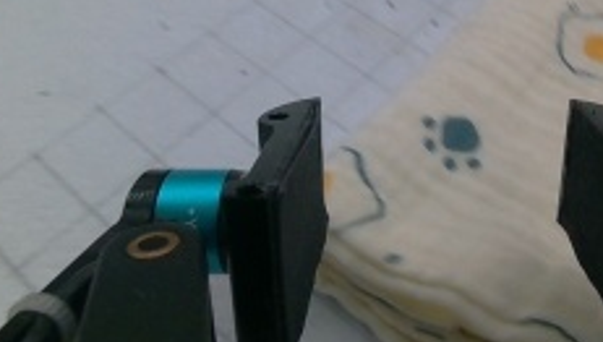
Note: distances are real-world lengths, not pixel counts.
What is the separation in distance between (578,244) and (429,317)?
0.036 meters

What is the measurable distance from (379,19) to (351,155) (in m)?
0.067

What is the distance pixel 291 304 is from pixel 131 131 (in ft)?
0.316

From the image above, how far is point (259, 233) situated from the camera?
7.2cm

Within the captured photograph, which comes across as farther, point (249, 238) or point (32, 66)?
point (32, 66)

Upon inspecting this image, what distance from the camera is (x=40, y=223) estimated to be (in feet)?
0.477

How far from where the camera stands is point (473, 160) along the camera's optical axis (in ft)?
0.431

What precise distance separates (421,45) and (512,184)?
6.5cm

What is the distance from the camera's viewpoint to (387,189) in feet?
0.420

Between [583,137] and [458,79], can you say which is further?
[458,79]

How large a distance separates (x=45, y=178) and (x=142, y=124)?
0.086ft

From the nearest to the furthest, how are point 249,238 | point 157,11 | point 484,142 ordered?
point 249,238 → point 484,142 → point 157,11

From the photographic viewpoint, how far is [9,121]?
16.2cm

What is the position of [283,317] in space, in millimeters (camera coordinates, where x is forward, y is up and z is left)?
(75, -18, 2)

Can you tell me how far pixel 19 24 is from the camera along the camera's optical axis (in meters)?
0.181

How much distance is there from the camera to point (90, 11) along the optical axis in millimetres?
184

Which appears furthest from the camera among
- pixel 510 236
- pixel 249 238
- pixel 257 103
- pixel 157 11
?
pixel 157 11

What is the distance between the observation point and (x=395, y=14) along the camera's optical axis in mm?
181

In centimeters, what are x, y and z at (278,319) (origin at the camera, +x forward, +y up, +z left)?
(7.5, -1.9, 0.3)

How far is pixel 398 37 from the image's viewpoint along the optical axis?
0.574 feet

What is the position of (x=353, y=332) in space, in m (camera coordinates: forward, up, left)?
(0.127, -0.035, -0.012)

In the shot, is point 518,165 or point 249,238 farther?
point 518,165
